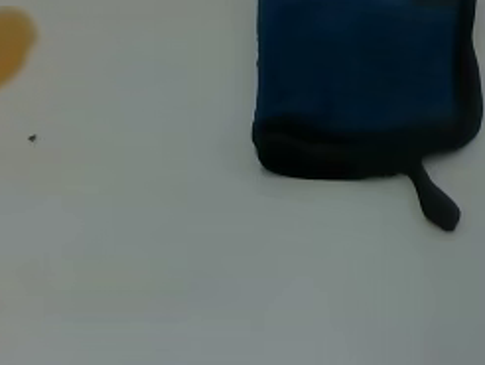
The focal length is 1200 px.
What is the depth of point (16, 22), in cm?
63.6
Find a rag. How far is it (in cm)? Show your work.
Location: (363, 79)
Edge pixels: (257, 98), (481, 108)
Span in the image = √((481 - 257)² + (108 - 98)²) = 224 px
Real span ≈ 10.9 cm
Distance = focal length · real span / span in the image = 1200 · 10.9 / 224 = 58.4 cm
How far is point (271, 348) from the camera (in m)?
0.526
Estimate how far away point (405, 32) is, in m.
0.600
